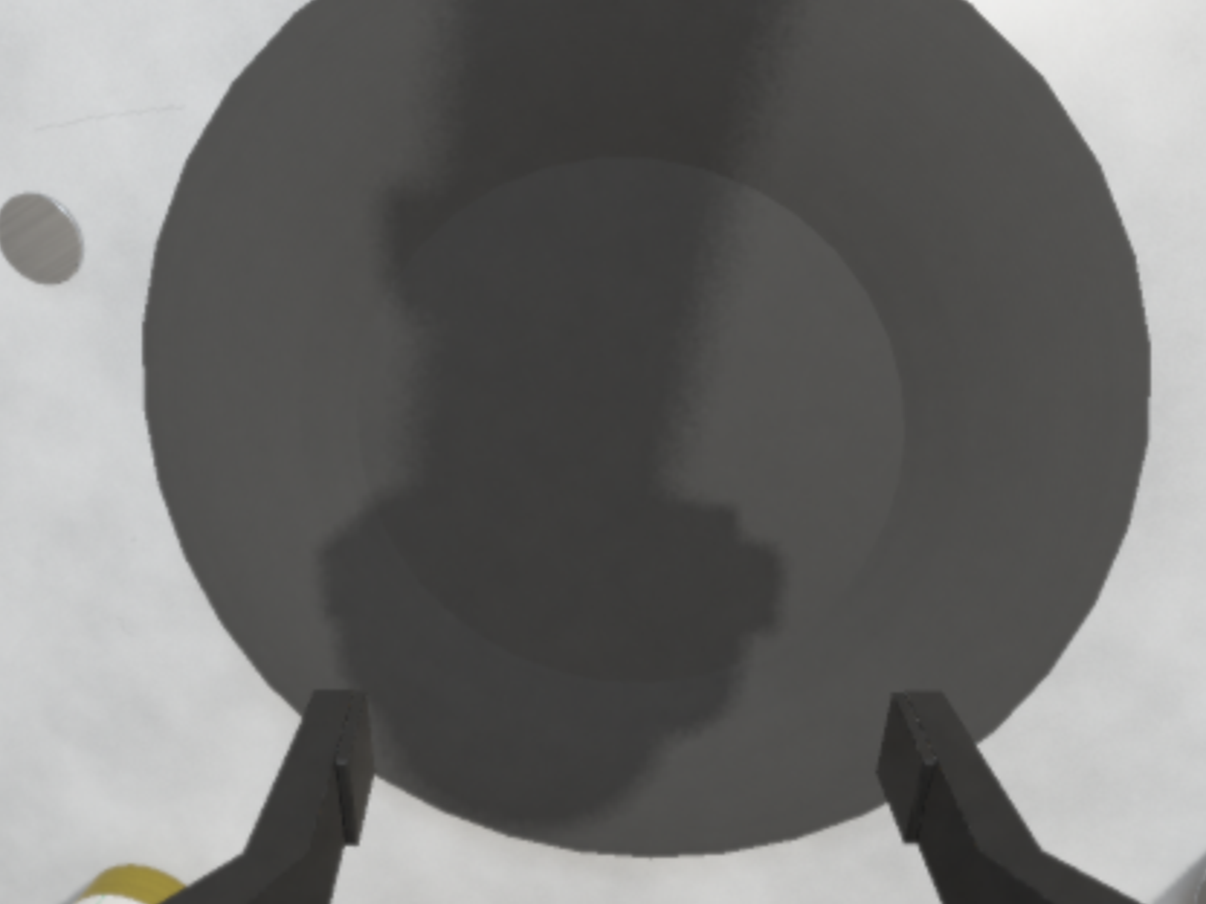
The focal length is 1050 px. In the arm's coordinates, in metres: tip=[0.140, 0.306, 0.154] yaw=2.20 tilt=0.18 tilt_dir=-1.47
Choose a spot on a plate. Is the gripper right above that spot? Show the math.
Plate: pixel (645, 392)
Going straight down, the gripper lands at: (678, 430)
Offset right in the image ≈ -0.008 m
Offset up in the image ≈ 0.009 m
Image right, in the arm's axes = (cos(yaw), sin(yaw)) = (cos(2.20), sin(2.20)) = (-0.589, 0.808)
Image up, in the arm's axes = (-sin(yaw), cos(yaw)) = (-0.808, -0.589)
Move = offset right · image right + offset up · image up = -0.008 · (-0.589, 0.808) + 0.009 · (-0.808, -0.589) = (-0.003, -0.012) m
Target = tip + move = (0.140, 0.306) + (-0.003, -0.012) = (0.137, 0.294) m
Length of the move = √((-0.003)² + (-0.012)²) = 0.012 m
Lined up (within 0.02 m)? 0.012 < 0.02, so yes
